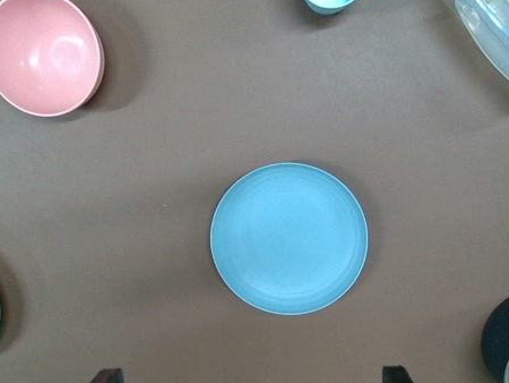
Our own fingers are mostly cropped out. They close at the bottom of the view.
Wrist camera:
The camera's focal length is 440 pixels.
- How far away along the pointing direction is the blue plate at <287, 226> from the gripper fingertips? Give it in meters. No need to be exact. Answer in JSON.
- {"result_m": 0.41}
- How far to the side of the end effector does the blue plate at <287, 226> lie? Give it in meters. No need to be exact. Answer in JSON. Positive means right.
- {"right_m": 0.02}
